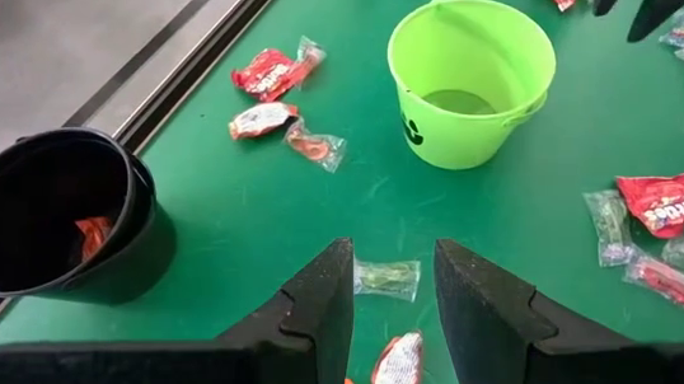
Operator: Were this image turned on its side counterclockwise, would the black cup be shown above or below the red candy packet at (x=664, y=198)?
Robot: below
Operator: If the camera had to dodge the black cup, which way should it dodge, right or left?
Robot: right
